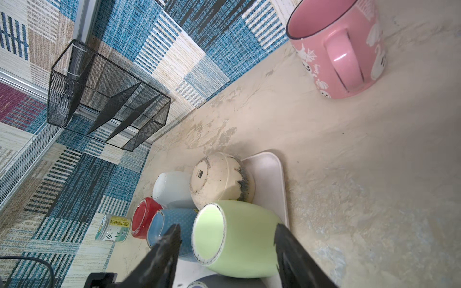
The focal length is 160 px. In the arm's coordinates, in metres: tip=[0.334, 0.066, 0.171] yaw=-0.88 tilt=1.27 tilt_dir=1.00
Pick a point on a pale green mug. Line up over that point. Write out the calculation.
Pale green mug: pixel (234, 226)
Where the gripper would land: (325, 259)
Error right in the picture ≈ -0.048 m
Error up in the picture ≈ 0.023 m
Picture right, in the arm's axes = (cos(yaw), sin(yaw)) = (cos(-0.88), sin(-0.88)) = (0.637, -0.771)
Picture up, in the arm's axes = (-sin(yaw), cos(yaw)) = (0.771, 0.637)
Move = error right × picture right + error up × picture up = -0.048 × (0.637, -0.771) + 0.023 × (0.771, 0.637) = (-0.013, 0.052) m
New position = tip + move = (0.334, 0.066) + (-0.013, 0.052) = (0.321, 0.118) m
Length of the move = √((-0.013)² + 0.052²) = 0.054 m
Lined up already (within 0.02 m)? 0.054 ≥ 0.02, so no
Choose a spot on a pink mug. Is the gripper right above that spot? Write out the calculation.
Pink mug: pixel (333, 29)
Where the gripper would land: (325, 259)
Error right in the picture ≈ 0.107 m
Error up in the picture ≈ 0.166 m
Picture right, in the arm's axes = (cos(yaw), sin(yaw)) = (cos(-0.88), sin(-0.88)) = (0.637, -0.771)
Picture up, in the arm's axes = (-sin(yaw), cos(yaw)) = (0.771, 0.637)
Move = error right × picture right + error up × picture up = 0.107 × (0.637, -0.771) + 0.166 × (0.771, 0.637) = (0.196, 0.023) m
New position = tip + move = (0.334, 0.066) + (0.196, 0.023) = (0.530, 0.089) m
Length of the move = √(0.196² + 0.023²) = 0.197 m
Lined up (within 0.02 m)? 0.197 ≥ 0.02, so no
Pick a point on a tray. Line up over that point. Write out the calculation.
Tray: pixel (263, 164)
Where the gripper would land: (325, 259)
Error right in the picture ≈ -0.057 m
Error up in the picture ≈ 0.137 m
Picture right, in the arm's axes = (cos(yaw), sin(yaw)) = (cos(-0.88), sin(-0.88)) = (0.637, -0.771)
Picture up, in the arm's axes = (-sin(yaw), cos(yaw)) = (0.771, 0.637)
Move = error right × picture right + error up × picture up = -0.057 × (0.637, -0.771) + 0.137 × (0.771, 0.637) = (0.069, 0.131) m
New position = tip + move = (0.334, 0.066) + (0.069, 0.131) = (0.403, 0.197) m
Length of the move = √(0.069² + 0.131²) = 0.148 m
Lined up already (within 0.02 m)? 0.148 ≥ 0.02, so no
